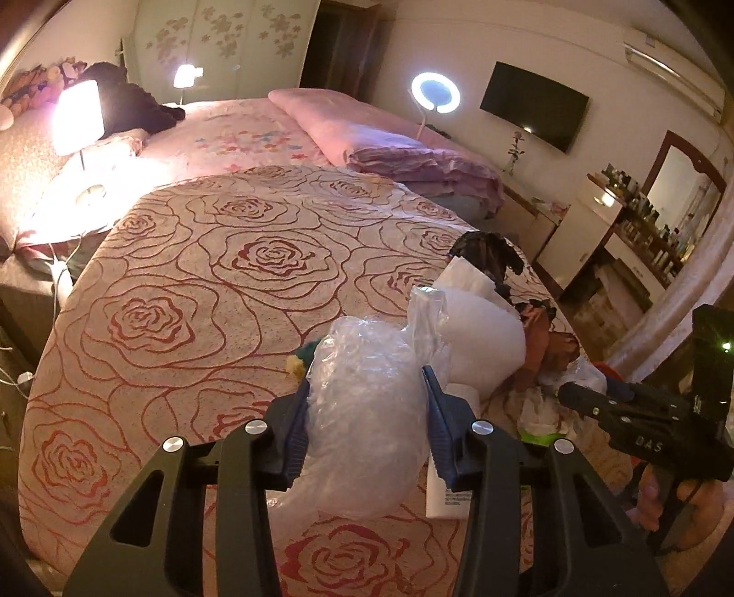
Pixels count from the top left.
camera to the point at 212,422 distance pls
Measure in inches. Roughly is fine. Digits only.
6
The point at 257,162 is less than 41 inches from camera, true? True or false?
True
From where this photo was taken, how far away is the point at 591,191? Measure in inches. Roughly is fine. Digits only.
45
